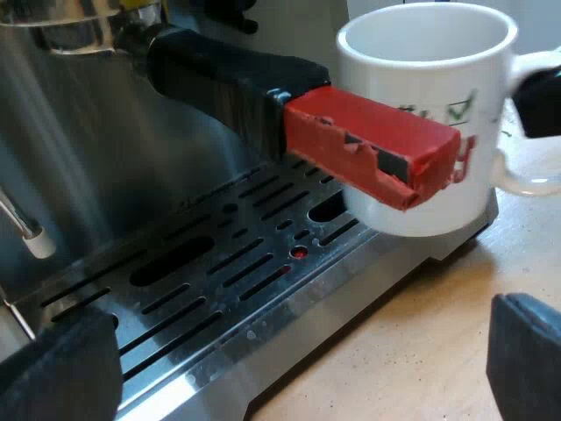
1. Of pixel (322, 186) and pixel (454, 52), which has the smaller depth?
pixel (454, 52)
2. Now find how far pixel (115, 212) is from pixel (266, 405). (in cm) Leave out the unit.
14.7
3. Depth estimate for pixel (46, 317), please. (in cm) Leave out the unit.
29.1
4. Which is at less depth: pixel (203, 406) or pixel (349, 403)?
pixel (203, 406)
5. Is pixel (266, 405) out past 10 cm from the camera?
yes
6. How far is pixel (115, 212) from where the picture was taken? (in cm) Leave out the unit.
32.8
